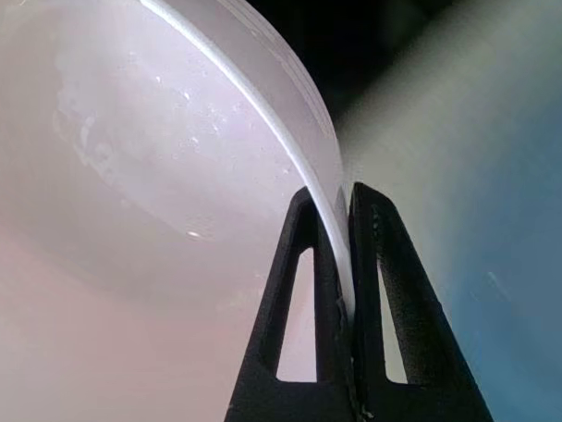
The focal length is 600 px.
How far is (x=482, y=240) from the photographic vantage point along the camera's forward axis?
21.2 centimetres

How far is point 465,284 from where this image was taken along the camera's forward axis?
0.221m

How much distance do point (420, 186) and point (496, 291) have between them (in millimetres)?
54

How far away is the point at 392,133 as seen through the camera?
7.65 inches

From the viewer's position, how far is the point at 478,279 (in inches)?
8.65

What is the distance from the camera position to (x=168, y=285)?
17.6cm

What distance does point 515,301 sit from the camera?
223 mm

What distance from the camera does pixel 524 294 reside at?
222 millimetres

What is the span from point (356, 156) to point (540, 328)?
10.3cm

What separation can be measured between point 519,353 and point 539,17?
127 mm

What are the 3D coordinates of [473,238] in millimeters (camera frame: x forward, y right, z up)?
(212, 68, -10)

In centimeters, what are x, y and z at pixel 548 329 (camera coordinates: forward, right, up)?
(23.1, 10.4, -4.6)

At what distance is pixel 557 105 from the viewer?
0.190 metres

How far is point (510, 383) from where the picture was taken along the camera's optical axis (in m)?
0.237

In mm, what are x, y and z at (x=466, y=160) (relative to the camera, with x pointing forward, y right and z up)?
(198, 61, 16)
